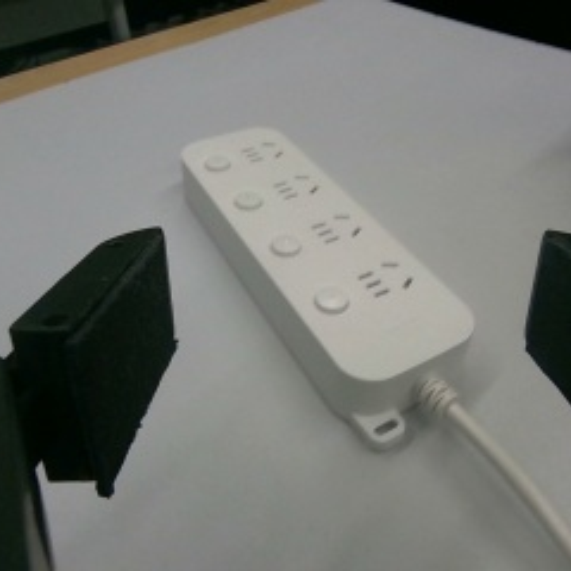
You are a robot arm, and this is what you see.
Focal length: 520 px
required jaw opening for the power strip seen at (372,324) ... 7 cm
